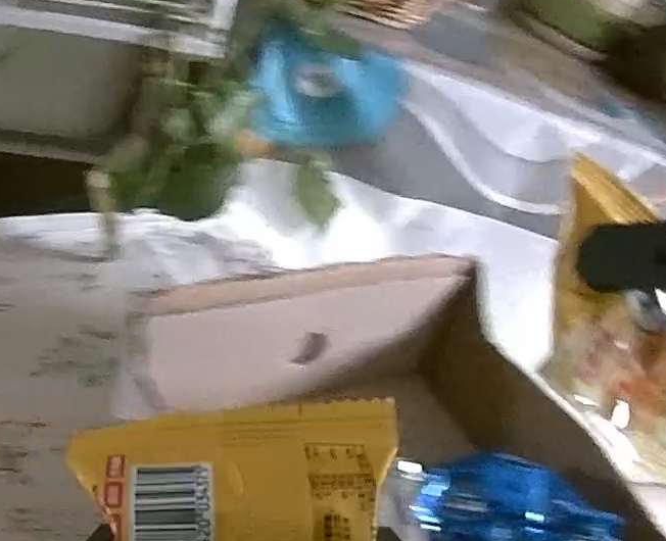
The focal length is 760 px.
How far would I have to move to get from the surface at column 148, row 266 to the cardboard box at column 308, row 314 in a straight line?
Roughly 0.158 m
From the camera's point of view, which is nearer: the surface at column 330, row 152 or the surface at column 497, row 308?
The surface at column 330, row 152
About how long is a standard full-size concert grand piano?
About 2.7 metres (9 feet)
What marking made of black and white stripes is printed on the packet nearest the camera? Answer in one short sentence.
It has a barcode printed on it.
Is the distance from the camera to the surface at column 436, row 102 smaller than the distance from the camera to the surface at column 200, row 360?
No
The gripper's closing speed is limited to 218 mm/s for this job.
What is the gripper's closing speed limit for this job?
218 mm/s
what is distance of the cardboard box at column 308, row 314 to the camera
Roughly 0.345 m
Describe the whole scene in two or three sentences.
An open box sits on a cluttered surface, with a yellow packet in front of it and a shiny blue item at its lower right. Another yellow packet is at the right, and green leaves and a bright blue object are behind the box. The picture is blurry, especially in the background.
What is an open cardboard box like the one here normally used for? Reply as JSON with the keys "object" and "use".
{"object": "open cardboard box", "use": "holding, storing or carrying items"}
